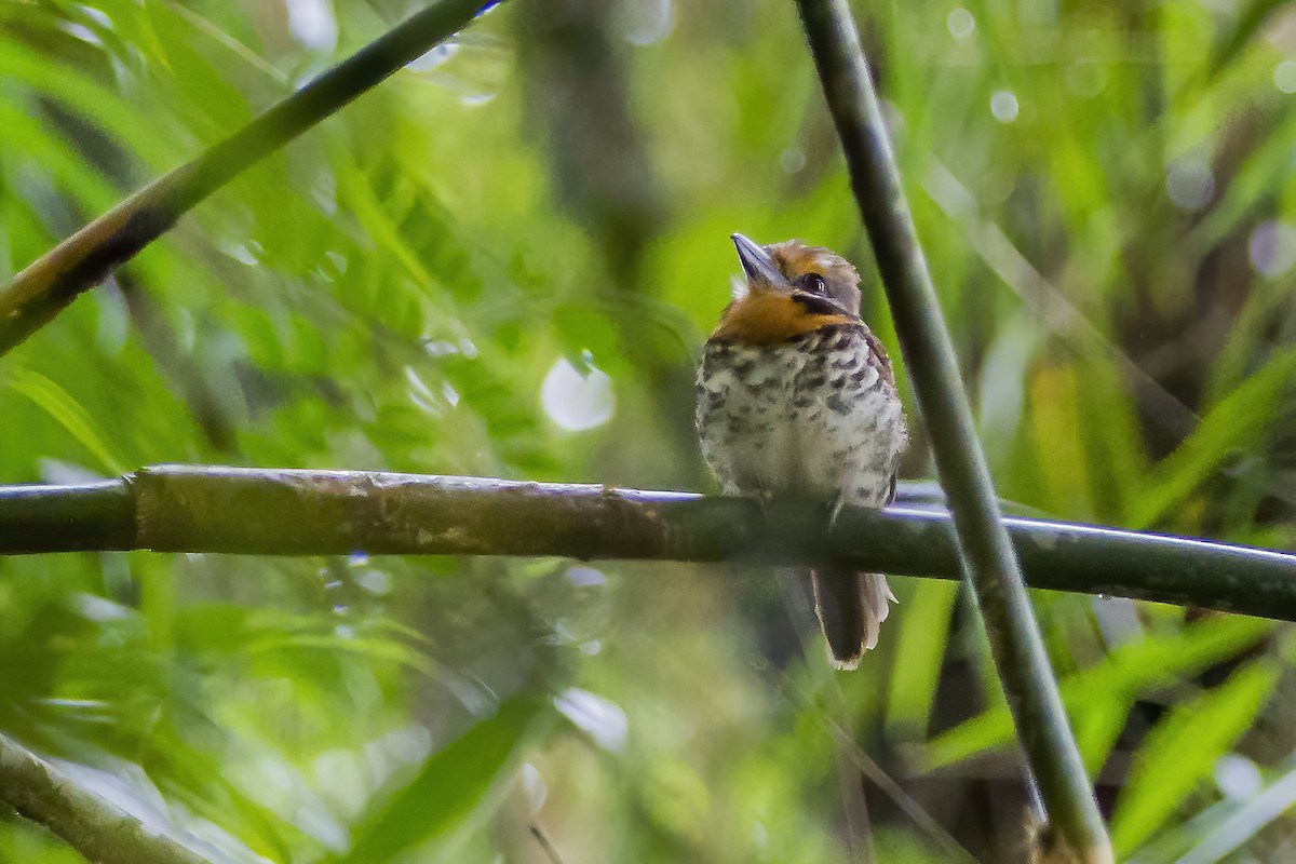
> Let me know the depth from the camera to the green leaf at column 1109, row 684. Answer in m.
0.903m
